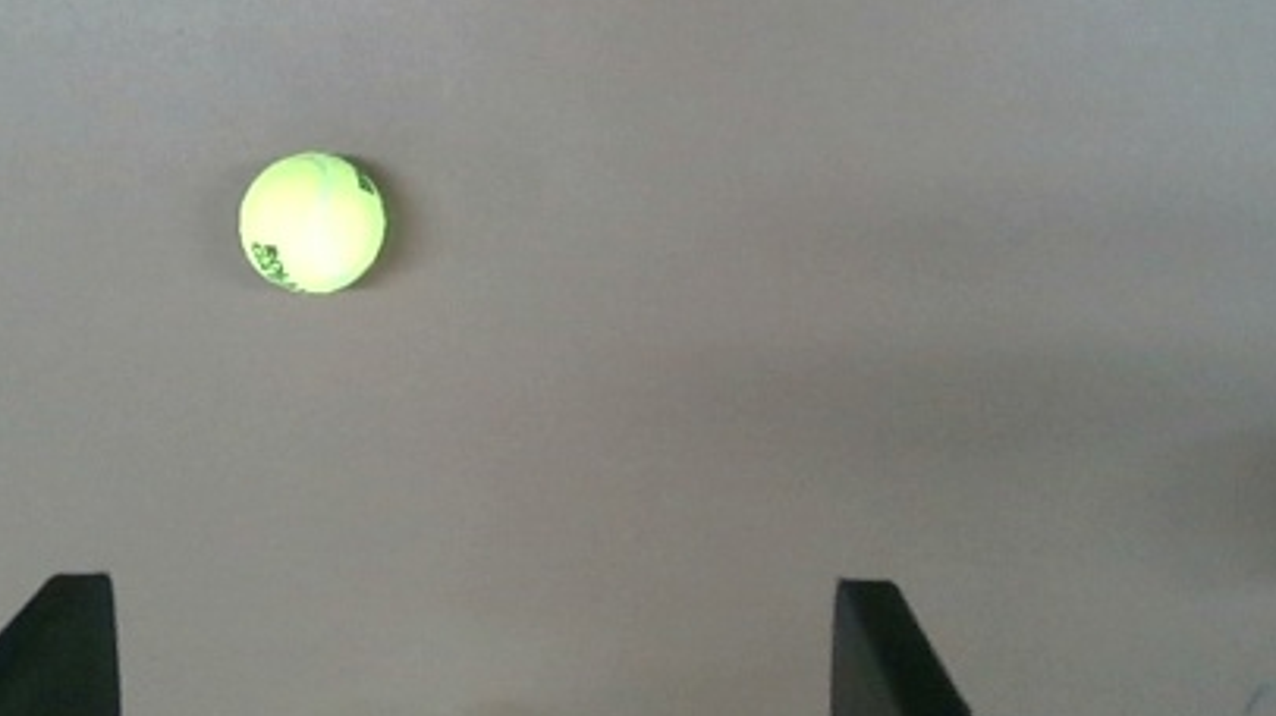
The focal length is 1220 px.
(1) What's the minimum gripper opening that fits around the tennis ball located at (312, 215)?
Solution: 66 mm
